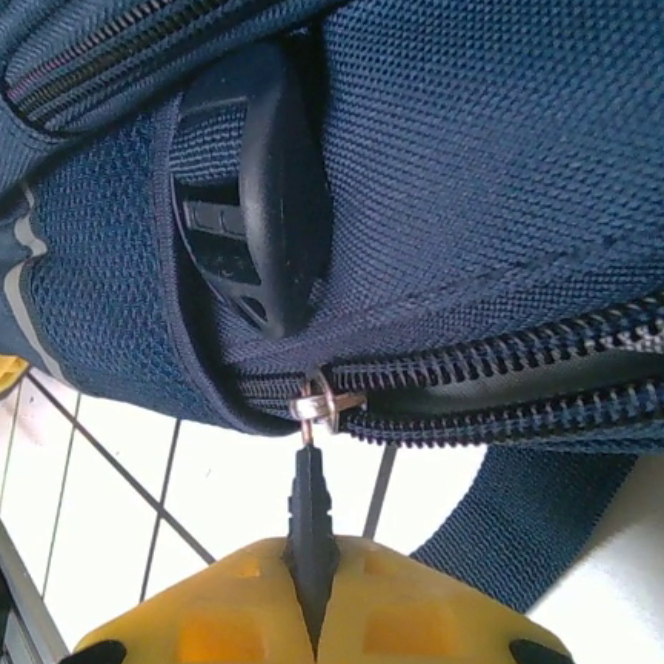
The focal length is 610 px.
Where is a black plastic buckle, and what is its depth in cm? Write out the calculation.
Pixel: (255, 229)
Edge pixels: (221, 59), (281, 337)
Apparent size = √((281 - 221)² + (337 - 59)²) = 284 px
Physical size ≈ 4.2 cm
Distance from the camera = focal length · physical size / apparent size = 610 · 4.2 / 284 = 9.0 cm
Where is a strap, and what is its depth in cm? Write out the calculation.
Pixel: (524, 521)
Edge pixels: (479, 474), (582, 549)
Apparent size = √((582 - 479)² + (549 - 474)²) = 127 px
Physical size ≈ 2.3 cm
Distance from the camera = focal length · physical size / apparent size = 610 · 2.3 / 127 = 11.0 cm
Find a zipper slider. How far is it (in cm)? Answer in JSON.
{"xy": [320, 406], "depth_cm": 9.7}
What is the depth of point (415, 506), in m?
0.140
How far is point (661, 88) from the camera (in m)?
0.060
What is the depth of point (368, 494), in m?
0.151
